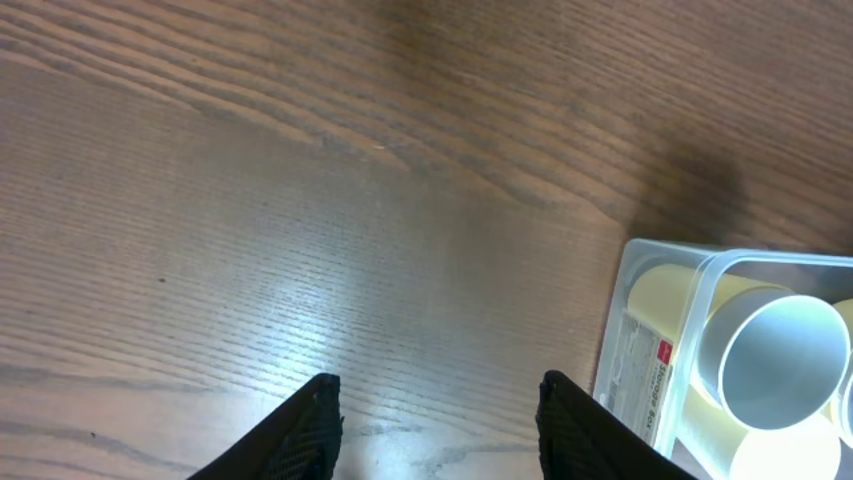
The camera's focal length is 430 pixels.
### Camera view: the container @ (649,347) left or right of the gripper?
right

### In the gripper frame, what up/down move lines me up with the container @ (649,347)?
down 9.9 centimetres

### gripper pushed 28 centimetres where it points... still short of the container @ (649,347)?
no

